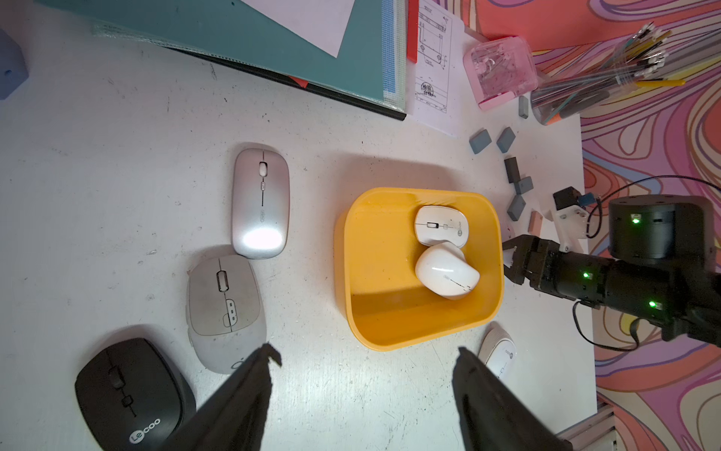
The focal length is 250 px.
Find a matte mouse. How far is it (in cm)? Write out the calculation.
Location: (261, 179)
Endpoints: (260, 149), (260, 258)
Apparent span = 258 - 149 = 109 px
True span ≈ 10.9 cm
Distance from the camera = focal length · true span / apparent span = 250 · 10.9 / 109 = 25.0 cm
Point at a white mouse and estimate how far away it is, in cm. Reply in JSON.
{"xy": [223, 312], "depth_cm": 22.7}
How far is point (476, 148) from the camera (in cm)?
43.8
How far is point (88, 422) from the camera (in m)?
0.194
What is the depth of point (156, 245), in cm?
23.7
